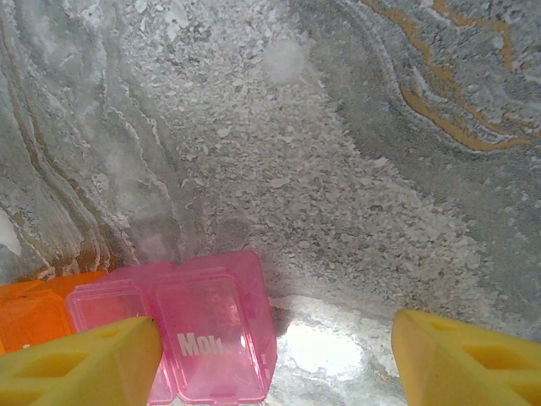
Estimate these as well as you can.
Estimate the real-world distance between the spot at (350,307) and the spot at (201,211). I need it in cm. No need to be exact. 6 cm
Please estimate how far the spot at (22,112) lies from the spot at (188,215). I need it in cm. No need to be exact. 7 cm
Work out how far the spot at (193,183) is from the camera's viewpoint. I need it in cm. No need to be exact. 11 cm
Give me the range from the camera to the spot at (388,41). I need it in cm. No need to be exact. 9 cm
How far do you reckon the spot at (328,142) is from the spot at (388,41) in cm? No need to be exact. 3 cm
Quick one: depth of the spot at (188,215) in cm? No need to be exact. 11 cm
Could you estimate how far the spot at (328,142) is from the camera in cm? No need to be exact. 9 cm
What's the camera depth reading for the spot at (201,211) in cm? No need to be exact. 11 cm
